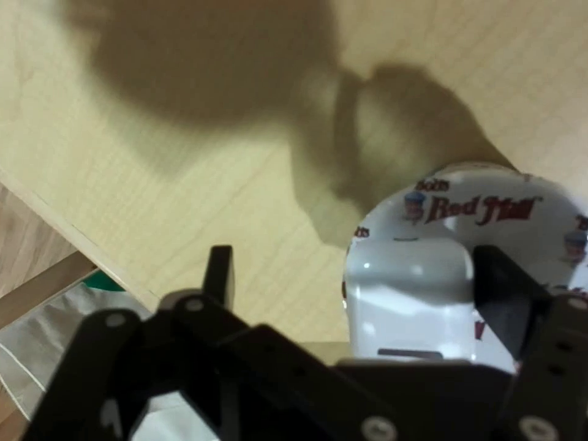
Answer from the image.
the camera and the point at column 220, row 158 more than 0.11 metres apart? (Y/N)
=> Y
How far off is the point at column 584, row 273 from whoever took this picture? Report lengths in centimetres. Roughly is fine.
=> approximately 15 centimetres
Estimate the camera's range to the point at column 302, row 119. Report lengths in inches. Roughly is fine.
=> approximately 10 inches
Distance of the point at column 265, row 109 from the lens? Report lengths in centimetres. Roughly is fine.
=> approximately 25 centimetres
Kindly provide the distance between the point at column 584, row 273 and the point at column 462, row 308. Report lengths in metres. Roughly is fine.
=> approximately 0.04 metres
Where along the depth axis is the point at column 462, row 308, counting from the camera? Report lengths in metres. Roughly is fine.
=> approximately 0.15 metres
